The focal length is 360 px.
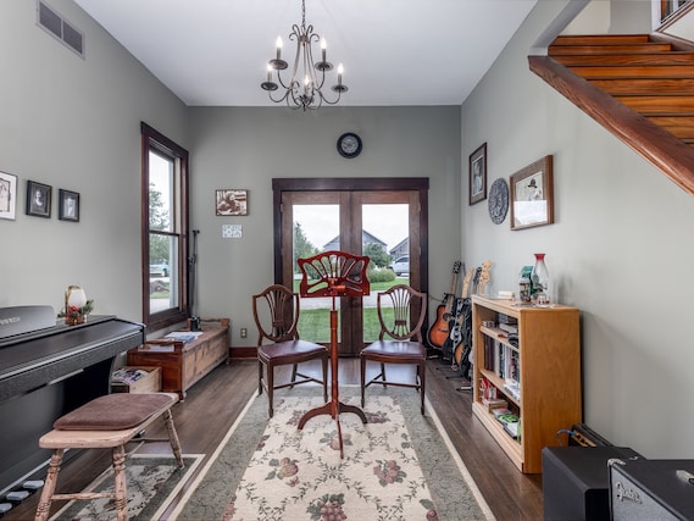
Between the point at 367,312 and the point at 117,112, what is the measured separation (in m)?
3.32

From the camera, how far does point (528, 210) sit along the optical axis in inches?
110

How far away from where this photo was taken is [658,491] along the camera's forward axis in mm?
1069

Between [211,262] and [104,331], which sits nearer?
[104,331]

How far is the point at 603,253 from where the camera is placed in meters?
1.98

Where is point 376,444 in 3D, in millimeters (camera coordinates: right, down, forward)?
(190, 1197, 2365)

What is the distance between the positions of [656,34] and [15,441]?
4279 mm

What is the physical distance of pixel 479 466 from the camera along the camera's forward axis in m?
2.12

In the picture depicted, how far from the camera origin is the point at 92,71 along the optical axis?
2835 millimetres

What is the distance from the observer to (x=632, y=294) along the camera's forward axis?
176 cm

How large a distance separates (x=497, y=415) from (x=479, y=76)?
3303 mm

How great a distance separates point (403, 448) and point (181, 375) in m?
2.02

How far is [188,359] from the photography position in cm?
334

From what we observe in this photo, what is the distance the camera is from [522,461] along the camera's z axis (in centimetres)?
205

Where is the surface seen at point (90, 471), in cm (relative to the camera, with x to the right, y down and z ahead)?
(-148, 122, 209)

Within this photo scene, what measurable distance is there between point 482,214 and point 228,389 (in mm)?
3127

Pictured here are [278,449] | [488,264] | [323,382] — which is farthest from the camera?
[488,264]

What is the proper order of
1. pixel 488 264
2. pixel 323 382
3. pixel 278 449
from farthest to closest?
pixel 488 264, pixel 323 382, pixel 278 449

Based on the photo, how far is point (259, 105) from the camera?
14.8 ft

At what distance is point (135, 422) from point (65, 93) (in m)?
2.35

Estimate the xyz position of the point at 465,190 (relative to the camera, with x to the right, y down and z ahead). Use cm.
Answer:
(144, -85, 444)

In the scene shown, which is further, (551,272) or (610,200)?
(551,272)
